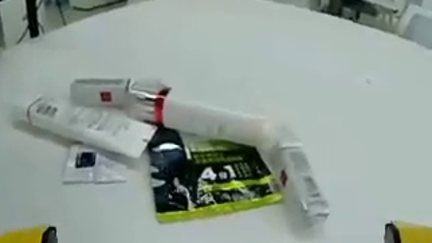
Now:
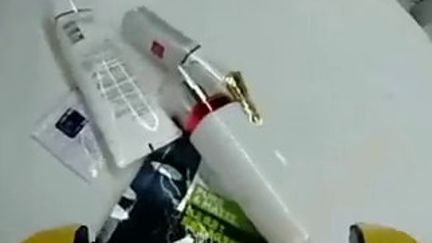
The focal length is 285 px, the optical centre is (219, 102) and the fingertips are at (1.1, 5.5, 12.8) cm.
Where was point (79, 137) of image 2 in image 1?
[97, 163]
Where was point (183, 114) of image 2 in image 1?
[150, 115]
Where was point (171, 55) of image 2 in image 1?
[117, 93]
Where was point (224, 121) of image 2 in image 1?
[177, 97]
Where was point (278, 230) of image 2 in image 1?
[251, 129]
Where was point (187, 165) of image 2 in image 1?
[173, 138]
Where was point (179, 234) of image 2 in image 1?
[200, 169]
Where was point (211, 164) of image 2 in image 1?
[184, 129]
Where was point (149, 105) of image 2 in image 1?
[128, 120]
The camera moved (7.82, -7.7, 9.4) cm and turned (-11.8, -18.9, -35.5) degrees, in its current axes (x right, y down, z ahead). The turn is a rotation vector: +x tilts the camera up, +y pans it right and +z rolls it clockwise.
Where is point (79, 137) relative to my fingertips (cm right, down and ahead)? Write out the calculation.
Match in image 1: (97, 163)
Lens distortion: noticeable, but triangulation still works here
Corrected for the turn = (97, 163) rotated by (11.8, 18.9, 35.5) degrees = (198, 56)
Shift in x = 198 - 79 = 119 px
Pixels from centre = 198 - 219 = -21 px
Depth = (focal length × move right - pixels from centre × move ahead) / shift = (285 × 7.82 - (-21) × 9.4) / 119 = (2228.7 - (-197.4)) / 119 = 2426.1 / 119 = 20.4 cm
Right of the camera ≈ -11.0 cm
Down from the camera ≈ 2.7 cm
From the fingertips = (right, down, depth) - fingertips = (-11.0, 2.7, 20.4) - (1.1, 5.5, 12.8) = (-12.1, -2.8, 7.6) cm
Would the fingertips close on that exact spot? no
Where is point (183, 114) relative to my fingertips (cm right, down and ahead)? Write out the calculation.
Match in image 1: (150, 115)
Lens distortion: small
Corrected for the turn = (150, 115) rotated by (11.8, 18.9, 35.5) degrees = (263, 45)
Shift in x = 263 - 183 = 80 px
Pixels from centre = 263 - 219 = 44 px
Depth = (focal length × move right - pixels from centre × move ahead) / shift = (285 × 7.82 - 44 × 9.4) / 80 = (2228.7 - 413.6) / 80 = 1815.1 / 80 = 22.7 cm
Right of the camera = (x - centre x) × depth / focal length = (183 - 219) × 22.7 / 285 = -2.9 cm
Down from the camera = (y - centre y) × depth / focal length = (114 - 102) × 22.7 / 285 = 1.0 cm
From the fingertips = (right, down, depth) - fingertips = (-2.9, 1.0, 22.7) - (1.1, 5.5, 12.8) = (-4.0, -4.5, 9.9) cm
Would the fingertips close on that exact spot? no
